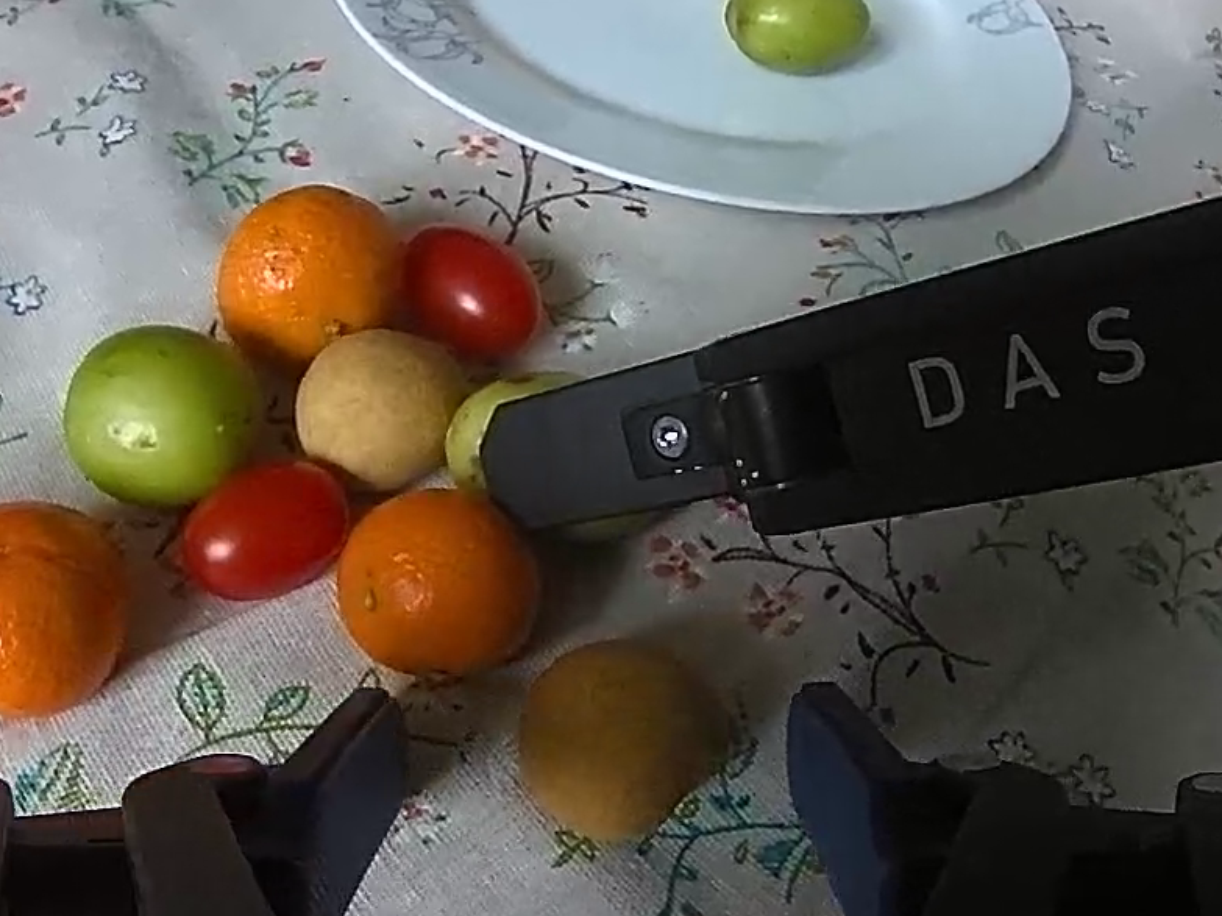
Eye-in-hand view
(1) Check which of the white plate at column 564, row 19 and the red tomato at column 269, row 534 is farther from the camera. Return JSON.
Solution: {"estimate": "white plate"}
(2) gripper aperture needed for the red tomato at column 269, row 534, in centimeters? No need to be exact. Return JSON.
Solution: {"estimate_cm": 2}
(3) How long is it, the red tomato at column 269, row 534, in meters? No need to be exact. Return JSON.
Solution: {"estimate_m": 0.03}
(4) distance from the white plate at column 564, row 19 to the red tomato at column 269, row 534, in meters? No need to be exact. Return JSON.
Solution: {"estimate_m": 0.17}
